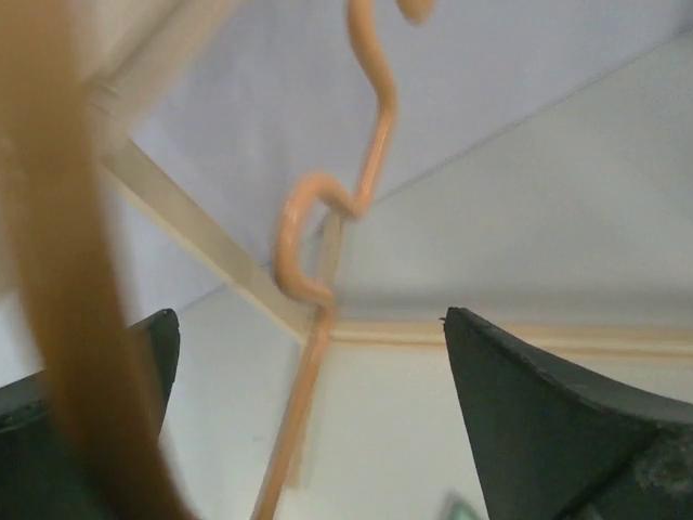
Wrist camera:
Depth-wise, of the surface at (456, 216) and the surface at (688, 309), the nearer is the surface at (688, 309).
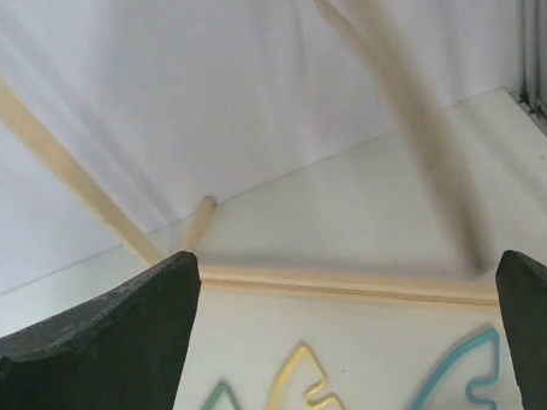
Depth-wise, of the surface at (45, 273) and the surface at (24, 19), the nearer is the surface at (24, 19).
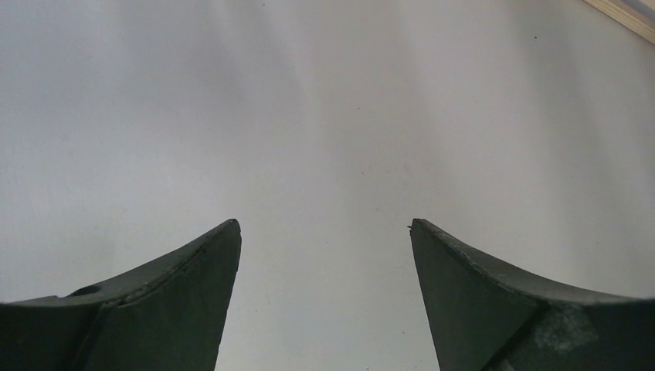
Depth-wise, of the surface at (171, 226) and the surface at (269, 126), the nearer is the surface at (171, 226).
